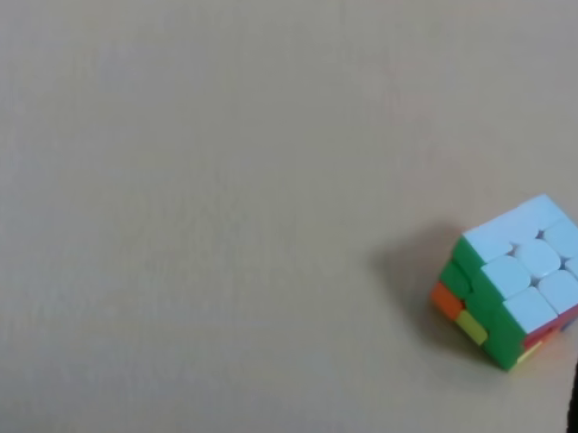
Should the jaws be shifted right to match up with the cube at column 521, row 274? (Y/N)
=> Y
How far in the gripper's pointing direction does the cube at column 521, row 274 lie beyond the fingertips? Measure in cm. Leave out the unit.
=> 20.0
